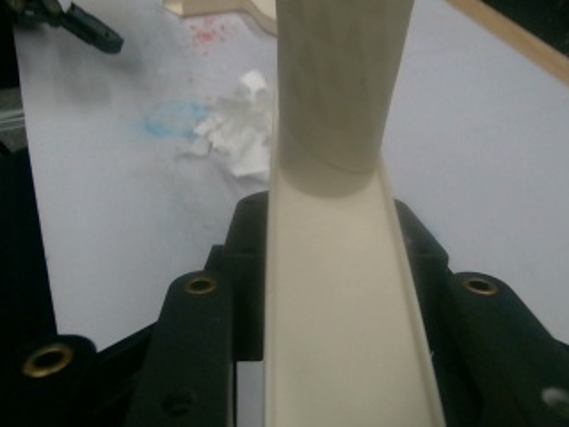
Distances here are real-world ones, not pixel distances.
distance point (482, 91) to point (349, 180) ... 14 in
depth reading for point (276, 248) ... 3 in
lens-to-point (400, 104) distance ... 14 in
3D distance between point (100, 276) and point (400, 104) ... 11 in
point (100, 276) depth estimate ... 9 in
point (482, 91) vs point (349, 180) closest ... point (349, 180)
